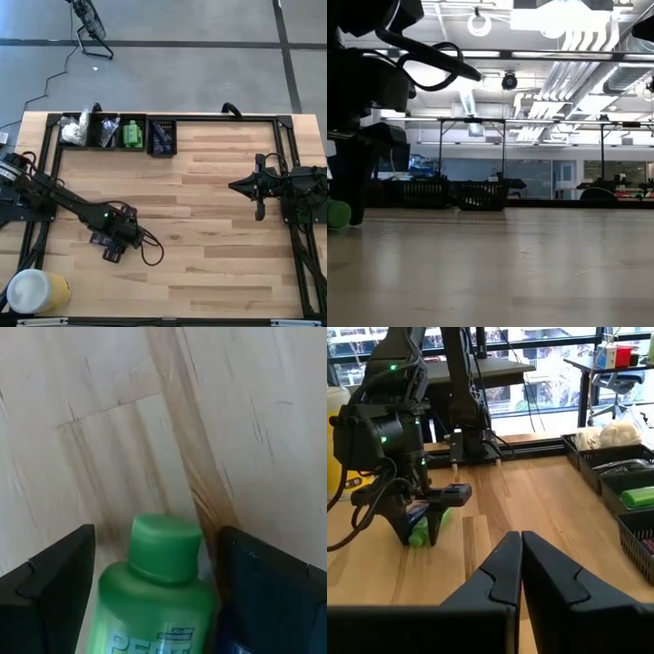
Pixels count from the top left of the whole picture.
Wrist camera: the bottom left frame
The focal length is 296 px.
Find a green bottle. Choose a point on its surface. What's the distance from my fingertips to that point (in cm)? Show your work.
Where the fingertips would meet: pixel (158, 545), depth ≈ 11.0 cm
Green bottle: pixel (158, 586), depth ≈ 8.7 cm
Ahead = object depth - fingertip depth = 8.7 - 11.0 = -2.3 cm
Right of the fingertips ≈ -0.2 cm
Down from the fingertips ≈ 0.8 cm
Straight-line distance = √(ahead² + right² + down²) = √((-2.3)² + (-0.2)² + 0.8²) = 2.4 cm
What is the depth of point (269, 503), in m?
0.10
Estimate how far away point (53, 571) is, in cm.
7.1
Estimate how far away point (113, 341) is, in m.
0.09
